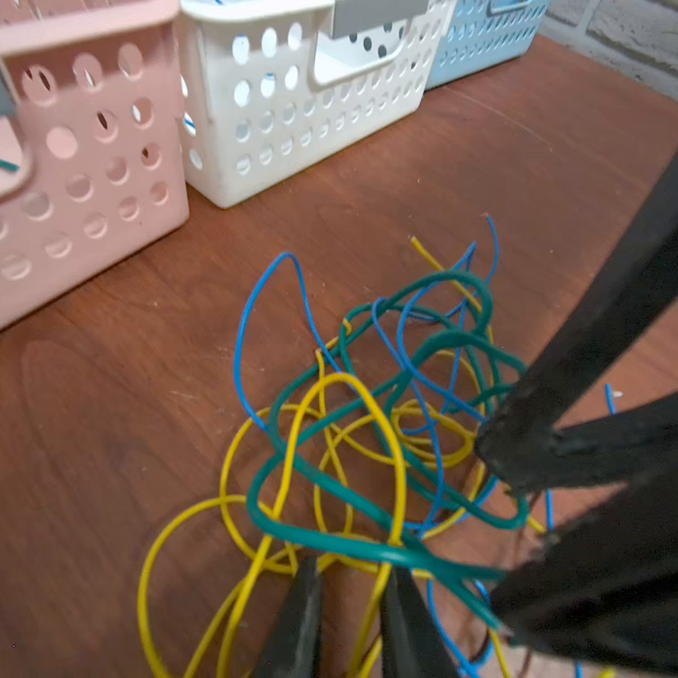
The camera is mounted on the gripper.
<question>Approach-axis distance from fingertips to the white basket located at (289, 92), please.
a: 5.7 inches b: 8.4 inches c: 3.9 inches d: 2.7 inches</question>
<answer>a</answer>
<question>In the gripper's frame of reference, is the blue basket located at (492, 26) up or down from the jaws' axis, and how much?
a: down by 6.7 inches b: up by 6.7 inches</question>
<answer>b</answer>
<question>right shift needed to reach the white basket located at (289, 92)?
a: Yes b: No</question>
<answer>b</answer>
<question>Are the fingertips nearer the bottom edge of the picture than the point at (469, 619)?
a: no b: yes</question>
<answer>a</answer>
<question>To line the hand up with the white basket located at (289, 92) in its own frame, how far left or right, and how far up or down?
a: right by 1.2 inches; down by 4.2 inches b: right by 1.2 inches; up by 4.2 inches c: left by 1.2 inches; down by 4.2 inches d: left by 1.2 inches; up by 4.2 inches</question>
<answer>d</answer>
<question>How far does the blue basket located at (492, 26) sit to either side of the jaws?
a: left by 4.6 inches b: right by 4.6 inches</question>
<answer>b</answer>
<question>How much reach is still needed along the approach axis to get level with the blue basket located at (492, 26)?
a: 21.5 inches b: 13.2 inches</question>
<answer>b</answer>
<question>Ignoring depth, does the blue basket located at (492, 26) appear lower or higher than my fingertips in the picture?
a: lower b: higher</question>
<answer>b</answer>
